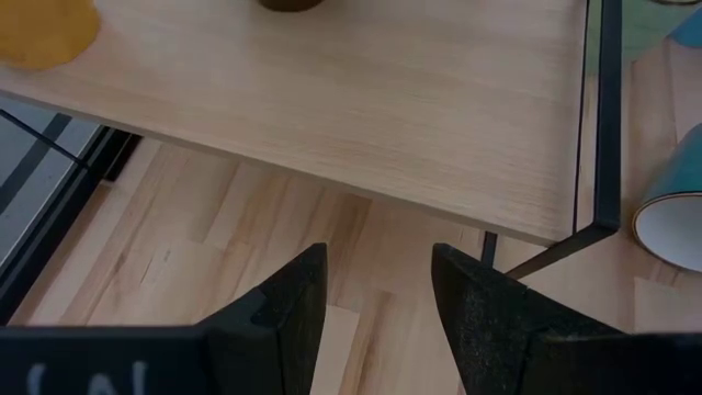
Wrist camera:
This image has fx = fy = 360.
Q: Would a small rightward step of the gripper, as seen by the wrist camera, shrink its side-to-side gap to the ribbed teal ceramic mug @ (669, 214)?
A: yes
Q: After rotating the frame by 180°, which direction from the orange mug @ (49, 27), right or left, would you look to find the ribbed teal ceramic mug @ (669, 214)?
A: left
